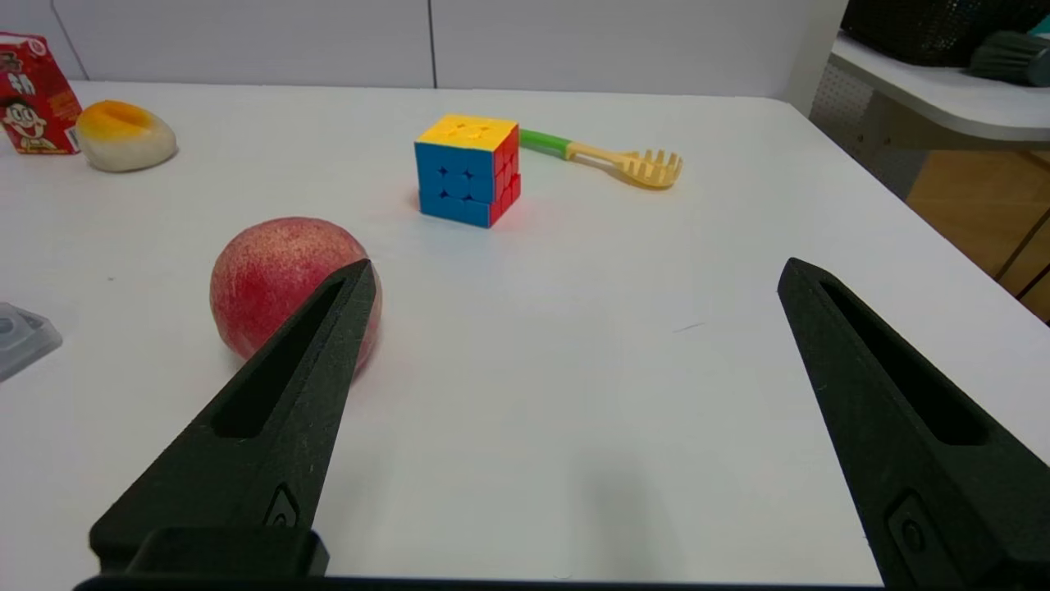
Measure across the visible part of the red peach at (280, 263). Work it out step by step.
True size: about 6.2 cm
Endpoints: (215, 320), (329, 222)
Size in pixels = sqrt((329 - 215)^2 + (320 - 222)^2) = 150 px
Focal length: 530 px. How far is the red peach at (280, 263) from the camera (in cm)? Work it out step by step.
Depth = focal length * true size / size in pixels = 530 * 6.2 / 150 = 21.9 cm
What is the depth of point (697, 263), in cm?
33.8
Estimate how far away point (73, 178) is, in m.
0.42
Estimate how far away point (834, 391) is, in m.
0.10
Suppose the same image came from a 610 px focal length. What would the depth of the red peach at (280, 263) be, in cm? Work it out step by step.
Depth = focal length * true size / size in pixels = 610 * 6.2 / 150 = 25.2 cm
